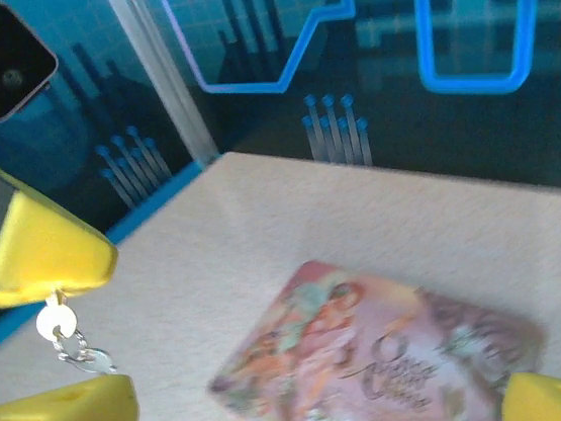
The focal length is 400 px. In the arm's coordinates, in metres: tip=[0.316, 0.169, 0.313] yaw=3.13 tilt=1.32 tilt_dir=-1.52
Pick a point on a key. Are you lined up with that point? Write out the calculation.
Key: pixel (57, 321)
Going straight down, the gripper lands: below the picture
Error right in the picture ≈ -0.108 m
Error up in the picture ≈ 0.049 m
Picture right, in the arm's axes = (cos(yaw), sin(yaw)) = (cos(3.13), sin(3.13)) = (-1.000, 0.012)
Picture up, in the arm's axes = (-sin(yaw), cos(yaw)) = (-0.012, -1.000)
Move = error right × picture right + error up × picture up = -0.108 × (-1.000, 0.012) + 0.049 × (-0.012, -1.000) = (0.107, -0.050) m
Target = tip + move = (0.316, 0.169) + (0.107, -0.050) = (0.423, 0.119) m
Distance to move = √(0.107² + (-0.050)²) = 0.118 m
Lined up (within 0.02 m)? 0.118 ≥ 0.02, so no
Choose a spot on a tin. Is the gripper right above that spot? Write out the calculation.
Tin: pixel (381, 364)
Going straight down, the gripper lands: below the picture
Error right in the picture ≈ 0.002 m
Error up in the picture ≈ 0.139 m
Picture right, in the arm's axes = (cos(yaw), sin(yaw)) = (cos(3.13), sin(3.13)) = (-1.000, 0.012)
Picture up, in the arm's axes = (-sin(yaw), cos(yaw)) = (-0.012, -1.000)
Move = error right × picture right + error up × picture up = 0.002 × (-1.000, 0.012) + 0.139 × (-0.012, -1.000) = (-0.004, -0.139) m
Target = tip + move = (0.316, 0.169) + (-0.004, -0.139) = (0.312, 0.030) m
Distance to move = √((-0.004)² + (-0.139)²) = 0.139 m
Lined up (within 0.02 m)? 0.139 ≥ 0.02, so no
